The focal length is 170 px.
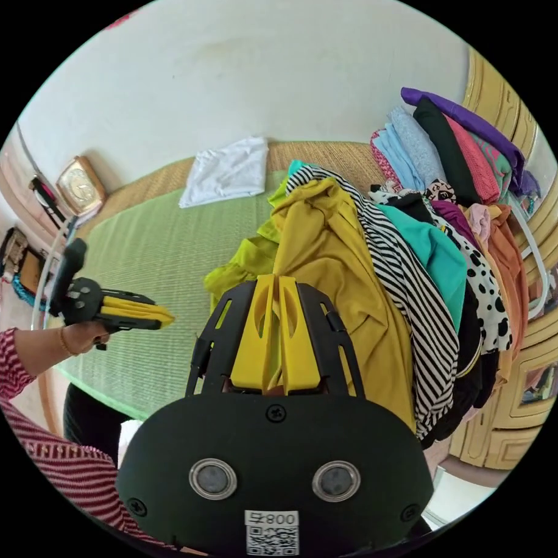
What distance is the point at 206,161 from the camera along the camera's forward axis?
0.61 meters

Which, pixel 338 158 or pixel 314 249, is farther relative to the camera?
pixel 338 158

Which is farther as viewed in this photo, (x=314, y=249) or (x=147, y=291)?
(x=147, y=291)

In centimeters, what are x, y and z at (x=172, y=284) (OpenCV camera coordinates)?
(-29.3, 1.5, 41.7)

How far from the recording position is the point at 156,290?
1.358ft

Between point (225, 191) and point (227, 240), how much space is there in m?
0.19

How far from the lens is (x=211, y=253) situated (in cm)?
44.7

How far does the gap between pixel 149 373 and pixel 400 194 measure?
2.733 ft

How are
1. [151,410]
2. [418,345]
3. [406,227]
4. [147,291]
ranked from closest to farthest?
1. [418,345]
2. [406,227]
3. [151,410]
4. [147,291]

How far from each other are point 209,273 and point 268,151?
616mm

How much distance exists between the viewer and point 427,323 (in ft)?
0.61

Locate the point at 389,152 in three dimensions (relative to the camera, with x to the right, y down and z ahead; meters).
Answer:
(0.426, -0.487, 0.469)

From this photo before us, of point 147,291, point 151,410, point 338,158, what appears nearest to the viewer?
point 151,410

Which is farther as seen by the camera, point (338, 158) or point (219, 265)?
point (338, 158)

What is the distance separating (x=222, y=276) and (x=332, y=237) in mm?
251

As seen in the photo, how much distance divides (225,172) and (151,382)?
0.72 m

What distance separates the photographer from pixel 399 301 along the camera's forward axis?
8.44 inches

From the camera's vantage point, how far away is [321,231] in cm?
36.0

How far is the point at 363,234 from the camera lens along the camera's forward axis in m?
0.32

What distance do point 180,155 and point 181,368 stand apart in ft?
3.17

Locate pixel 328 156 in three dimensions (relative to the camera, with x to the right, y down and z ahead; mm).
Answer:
(217, -541, 625)

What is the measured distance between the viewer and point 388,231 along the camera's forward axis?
255mm

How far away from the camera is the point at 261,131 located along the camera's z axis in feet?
2.09
